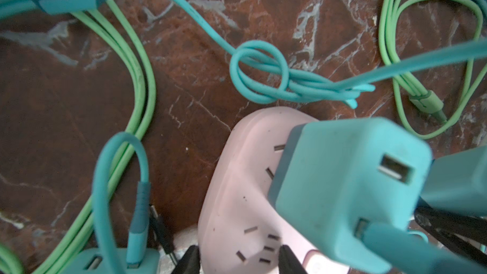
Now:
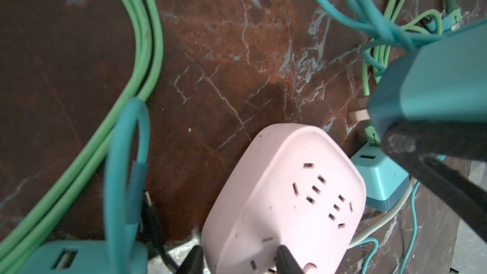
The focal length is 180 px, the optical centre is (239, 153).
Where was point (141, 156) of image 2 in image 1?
[143, 177]
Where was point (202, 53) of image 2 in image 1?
[190, 81]
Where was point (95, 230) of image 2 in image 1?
[119, 239]
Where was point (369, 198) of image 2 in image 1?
hidden
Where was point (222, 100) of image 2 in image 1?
[213, 119]
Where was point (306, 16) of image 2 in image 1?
[288, 24]
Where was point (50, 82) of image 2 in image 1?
[78, 128]
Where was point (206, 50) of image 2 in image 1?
[193, 78]
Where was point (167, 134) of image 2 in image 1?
[168, 155]
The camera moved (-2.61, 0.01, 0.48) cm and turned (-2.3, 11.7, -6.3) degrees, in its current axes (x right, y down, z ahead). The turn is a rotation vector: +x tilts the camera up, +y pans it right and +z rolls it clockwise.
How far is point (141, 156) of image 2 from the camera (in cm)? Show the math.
Match in image 1: (143, 177)
Lens distortion: small
With the camera's turn undone = (143, 177) rotated by (2.3, -11.7, 6.3) degrees = (88, 158)
Shift in x = 88 - 141 = -53 px
Pixels from centre = 88 - 239 = -151 px
Depth = (focal length · move right - pixels from centre · move ahead) / shift = (180 · (-2.61) - (-151) · 0.48) / (-53) = (-469.8 - (-72.48)) / (-53) = -397.32 / (-53) = 7.5 cm
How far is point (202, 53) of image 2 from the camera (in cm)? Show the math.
Match in image 1: (190, 81)
Lens distortion: small, but non-square pixels can throw off triangulation
Depth ≈ 9.1 cm
